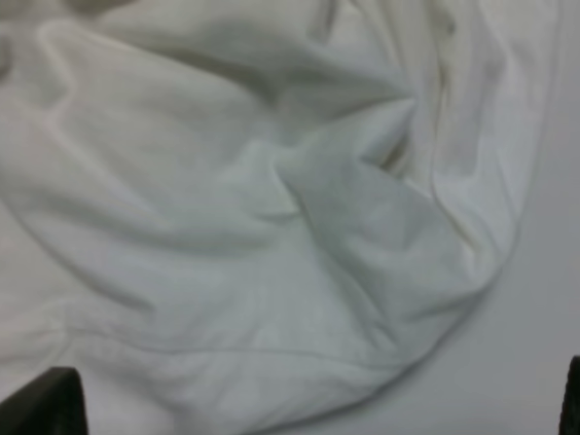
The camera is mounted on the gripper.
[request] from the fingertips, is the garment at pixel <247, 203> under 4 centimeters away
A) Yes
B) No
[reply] B) No
